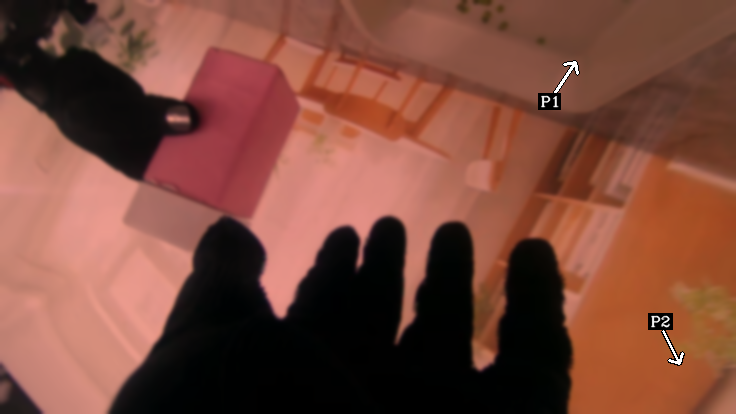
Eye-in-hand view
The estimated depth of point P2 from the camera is 36.3 cm.
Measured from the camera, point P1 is 26.5 cm away.
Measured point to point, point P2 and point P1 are 37.5 cm apart.
